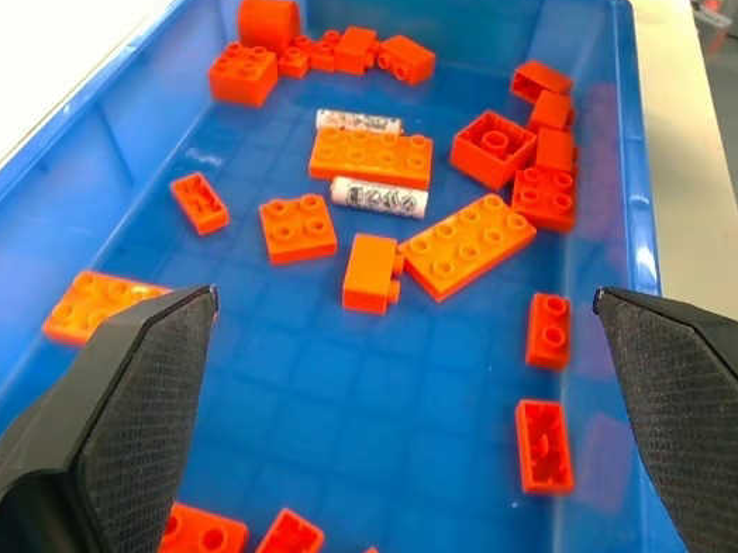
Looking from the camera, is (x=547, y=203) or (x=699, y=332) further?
(x=547, y=203)

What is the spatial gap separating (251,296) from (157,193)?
0.082 metres

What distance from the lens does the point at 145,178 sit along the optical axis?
0.890 ft

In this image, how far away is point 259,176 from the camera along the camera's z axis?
0.284m

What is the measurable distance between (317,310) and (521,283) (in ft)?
0.298

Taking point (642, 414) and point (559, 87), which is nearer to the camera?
point (642, 414)

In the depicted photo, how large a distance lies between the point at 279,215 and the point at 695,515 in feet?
0.674

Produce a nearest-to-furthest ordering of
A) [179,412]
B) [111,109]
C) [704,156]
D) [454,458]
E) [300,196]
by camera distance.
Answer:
[179,412], [454,458], [111,109], [300,196], [704,156]

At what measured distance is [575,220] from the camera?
10.01 inches

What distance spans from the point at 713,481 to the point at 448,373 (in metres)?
0.152

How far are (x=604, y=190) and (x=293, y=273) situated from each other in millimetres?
137

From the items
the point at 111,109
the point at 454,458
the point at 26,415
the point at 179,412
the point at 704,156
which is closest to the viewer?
the point at 26,415

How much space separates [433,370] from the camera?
8.77 inches

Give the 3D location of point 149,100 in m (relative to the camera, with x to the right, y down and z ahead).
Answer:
(-0.107, -0.086, 0.264)

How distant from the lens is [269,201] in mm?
274

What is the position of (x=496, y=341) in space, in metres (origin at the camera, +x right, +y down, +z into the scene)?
(0.052, 0.027, 0.230)

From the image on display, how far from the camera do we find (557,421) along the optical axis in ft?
0.640

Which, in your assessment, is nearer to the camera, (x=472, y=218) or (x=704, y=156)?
(x=472, y=218)

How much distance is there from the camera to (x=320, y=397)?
0.704 ft

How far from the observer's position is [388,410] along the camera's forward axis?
0.213 metres

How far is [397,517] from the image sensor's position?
0.622 ft

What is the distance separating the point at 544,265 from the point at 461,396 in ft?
0.251

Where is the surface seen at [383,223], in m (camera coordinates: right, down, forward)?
(0.007, -0.026, 0.269)
